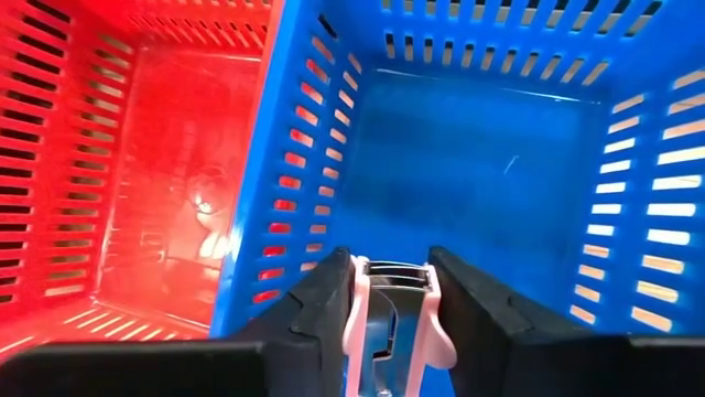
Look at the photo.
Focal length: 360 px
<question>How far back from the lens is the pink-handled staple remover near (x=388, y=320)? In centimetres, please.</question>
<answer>Estimated at 8.7 cm.</answer>
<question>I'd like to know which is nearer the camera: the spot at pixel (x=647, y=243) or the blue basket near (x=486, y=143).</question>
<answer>the spot at pixel (x=647, y=243)</answer>
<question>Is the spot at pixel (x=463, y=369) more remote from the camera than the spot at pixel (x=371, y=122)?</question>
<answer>no</answer>
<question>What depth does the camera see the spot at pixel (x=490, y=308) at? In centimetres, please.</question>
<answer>The depth is 6.7 cm.</answer>
